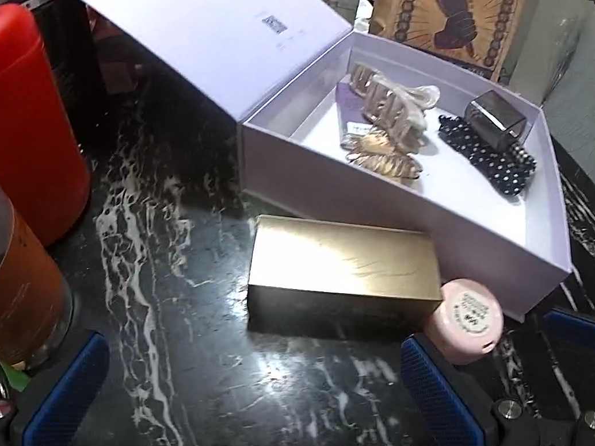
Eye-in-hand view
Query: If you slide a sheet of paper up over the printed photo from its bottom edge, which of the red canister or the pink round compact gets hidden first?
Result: The pink round compact.
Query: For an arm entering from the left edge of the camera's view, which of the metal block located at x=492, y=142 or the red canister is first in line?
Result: The red canister.
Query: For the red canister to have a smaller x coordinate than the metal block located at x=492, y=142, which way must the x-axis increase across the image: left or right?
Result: Right.
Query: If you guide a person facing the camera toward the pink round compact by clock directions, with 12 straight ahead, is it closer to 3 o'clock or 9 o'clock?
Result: 9 o'clock.
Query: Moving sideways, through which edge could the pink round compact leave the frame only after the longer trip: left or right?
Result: Left.
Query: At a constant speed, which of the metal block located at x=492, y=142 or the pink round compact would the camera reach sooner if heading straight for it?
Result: The pink round compact.
